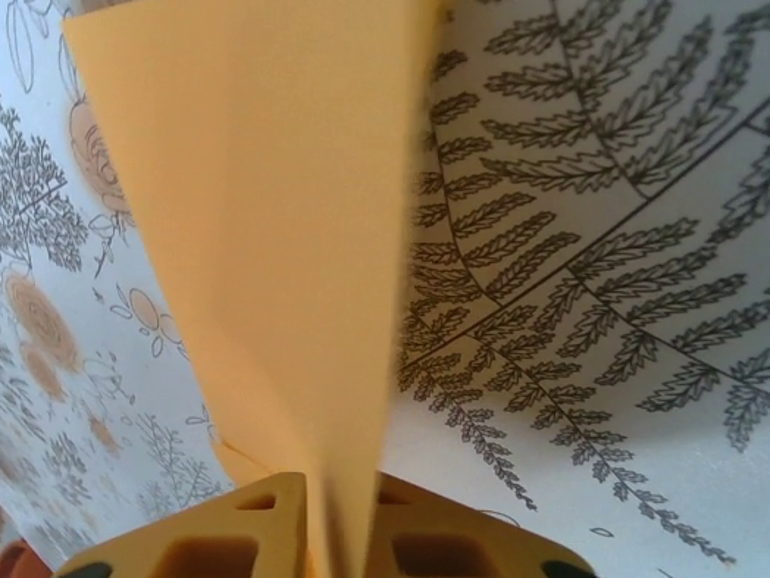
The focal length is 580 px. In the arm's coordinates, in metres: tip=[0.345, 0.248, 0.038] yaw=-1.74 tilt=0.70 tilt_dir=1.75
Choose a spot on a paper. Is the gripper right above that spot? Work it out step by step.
Paper: pixel (275, 187)
Going straight down, the gripper lands at: (404, 408)
Error right in the picture ~ -0.022 m
Error up in the picture ~ 0.043 m
Picture right, in the arm's axes = (cos(yaw), sin(yaw)) = (cos(-1.74), sin(-1.74)) = (-0.168, -0.986)
Picture up, in the arm's axes = (-sin(yaw), cos(yaw)) = (0.986, -0.168)
Move = error right * picture right + error up * picture up = -0.022 * (-0.168, -0.986) + 0.043 * (0.986, -0.168) = (0.046, 0.014) m
New position = tip + move = (0.345, 0.248) + (0.046, 0.014) = (0.391, 0.262) m
Distance to move = sqrt(0.046**2 + 0.014**2) = 0.048 m
Lined up (within 0.02 m)? 0.048 >= 0.02, so no
